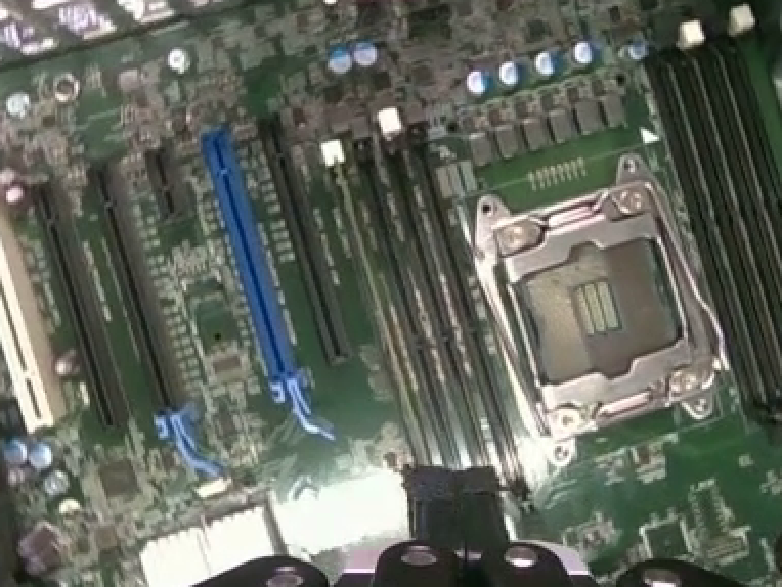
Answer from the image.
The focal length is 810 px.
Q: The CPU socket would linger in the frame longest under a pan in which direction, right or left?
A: right
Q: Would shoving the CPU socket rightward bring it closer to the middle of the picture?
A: no
